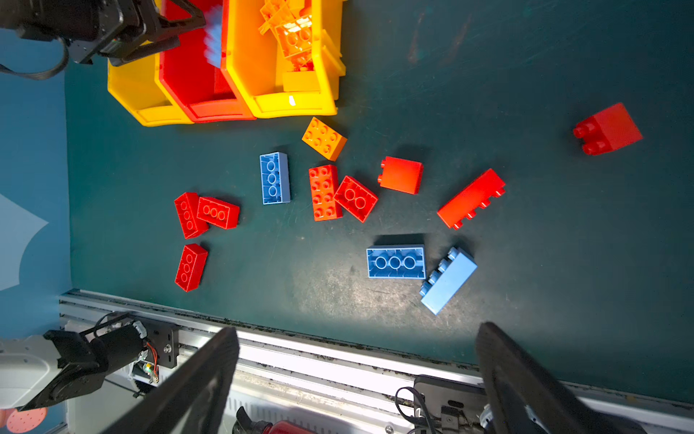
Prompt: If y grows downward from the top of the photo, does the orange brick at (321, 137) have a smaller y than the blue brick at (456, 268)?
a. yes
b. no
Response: a

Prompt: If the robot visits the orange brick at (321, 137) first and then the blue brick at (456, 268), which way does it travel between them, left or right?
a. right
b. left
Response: a

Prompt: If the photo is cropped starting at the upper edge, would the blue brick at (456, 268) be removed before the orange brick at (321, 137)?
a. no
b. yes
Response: a

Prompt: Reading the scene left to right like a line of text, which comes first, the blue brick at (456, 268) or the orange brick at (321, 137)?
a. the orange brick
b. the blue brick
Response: a

